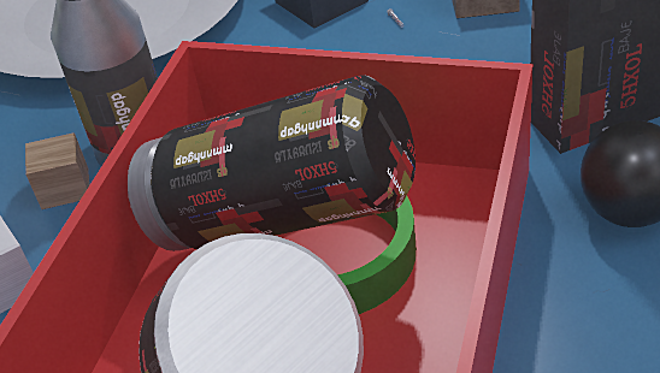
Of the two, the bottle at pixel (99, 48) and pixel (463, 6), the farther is pixel (463, 6).
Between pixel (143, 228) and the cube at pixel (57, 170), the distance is 109 mm.
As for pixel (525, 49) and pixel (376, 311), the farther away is pixel (525, 49).
